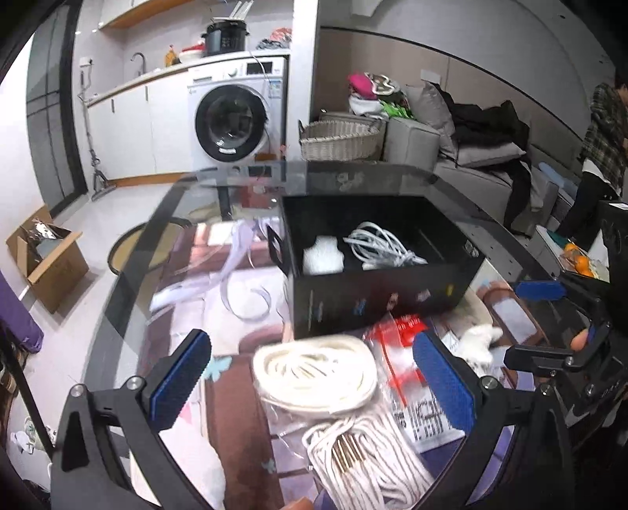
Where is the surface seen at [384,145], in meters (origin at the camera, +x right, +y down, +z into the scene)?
(0.476, -0.776, 1.441)

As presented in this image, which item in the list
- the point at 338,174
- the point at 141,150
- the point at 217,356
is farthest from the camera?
the point at 141,150

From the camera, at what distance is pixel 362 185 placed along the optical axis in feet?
1.655

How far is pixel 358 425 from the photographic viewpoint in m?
0.127

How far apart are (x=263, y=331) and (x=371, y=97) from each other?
1586 millimetres

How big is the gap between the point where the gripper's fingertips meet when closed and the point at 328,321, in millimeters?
60

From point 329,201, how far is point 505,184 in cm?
152.1

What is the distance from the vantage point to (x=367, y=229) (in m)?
0.268

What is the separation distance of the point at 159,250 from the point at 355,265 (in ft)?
0.821

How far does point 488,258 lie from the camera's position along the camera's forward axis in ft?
1.000

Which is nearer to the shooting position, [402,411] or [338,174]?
[402,411]

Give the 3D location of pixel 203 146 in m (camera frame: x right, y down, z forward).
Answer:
(-0.664, -0.693, 1.242)

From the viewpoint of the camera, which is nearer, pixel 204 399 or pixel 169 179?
pixel 204 399

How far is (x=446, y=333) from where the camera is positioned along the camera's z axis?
20.1 centimetres

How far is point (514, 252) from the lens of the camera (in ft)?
1.089

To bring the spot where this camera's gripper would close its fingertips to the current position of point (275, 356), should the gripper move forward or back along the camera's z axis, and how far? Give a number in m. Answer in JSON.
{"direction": "forward", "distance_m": 0.034}

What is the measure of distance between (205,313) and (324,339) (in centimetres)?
11.4

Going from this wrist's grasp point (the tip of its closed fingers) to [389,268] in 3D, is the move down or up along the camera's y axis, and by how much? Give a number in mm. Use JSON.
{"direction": "up", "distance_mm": 29}

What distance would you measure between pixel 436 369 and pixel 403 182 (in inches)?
20.94

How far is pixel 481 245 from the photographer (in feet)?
1.094

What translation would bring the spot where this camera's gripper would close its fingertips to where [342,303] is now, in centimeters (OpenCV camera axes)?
(2.2, -0.4, 4.4)

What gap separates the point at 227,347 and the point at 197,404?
0.056m

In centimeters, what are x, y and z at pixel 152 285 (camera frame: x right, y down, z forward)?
(-18.0, 2.8, 22.6)

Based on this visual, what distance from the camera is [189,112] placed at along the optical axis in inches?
43.83

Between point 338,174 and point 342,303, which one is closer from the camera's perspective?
point 342,303

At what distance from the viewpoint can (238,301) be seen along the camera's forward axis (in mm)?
220

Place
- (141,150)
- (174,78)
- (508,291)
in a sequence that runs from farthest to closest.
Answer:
(141,150)
(174,78)
(508,291)
